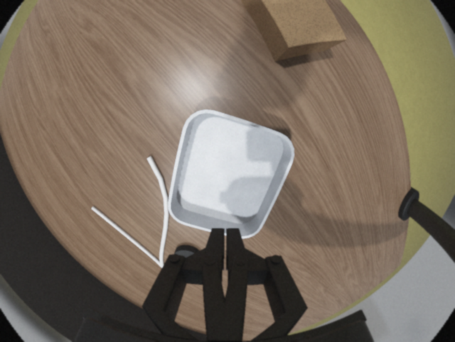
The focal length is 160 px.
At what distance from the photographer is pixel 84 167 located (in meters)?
0.210

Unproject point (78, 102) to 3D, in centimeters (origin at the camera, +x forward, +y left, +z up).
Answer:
(17.3, 24.1, 11.0)

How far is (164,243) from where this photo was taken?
252 millimetres

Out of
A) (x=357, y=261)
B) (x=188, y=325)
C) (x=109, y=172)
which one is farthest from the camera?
(x=188, y=325)

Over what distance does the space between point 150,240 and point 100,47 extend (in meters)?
0.337

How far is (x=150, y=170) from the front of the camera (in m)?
0.212

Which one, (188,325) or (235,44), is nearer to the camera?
(235,44)

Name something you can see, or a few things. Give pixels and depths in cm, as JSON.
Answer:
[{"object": "tray", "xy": [227, 173], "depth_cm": 21.0}, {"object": "box", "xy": [295, 26], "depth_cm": 10.7}]

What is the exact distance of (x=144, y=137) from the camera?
0.196 m

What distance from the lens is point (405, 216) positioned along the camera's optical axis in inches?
9.26

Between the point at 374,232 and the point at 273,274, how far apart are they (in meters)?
0.414

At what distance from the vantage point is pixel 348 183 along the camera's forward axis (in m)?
0.221

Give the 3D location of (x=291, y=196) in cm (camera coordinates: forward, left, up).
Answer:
(22.6, -9.3, -3.7)

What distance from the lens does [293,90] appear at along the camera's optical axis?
17.7 centimetres

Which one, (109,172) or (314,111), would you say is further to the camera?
(109,172)

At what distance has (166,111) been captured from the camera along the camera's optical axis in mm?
186

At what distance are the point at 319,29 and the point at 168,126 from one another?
208mm

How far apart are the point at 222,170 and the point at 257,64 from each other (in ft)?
0.460
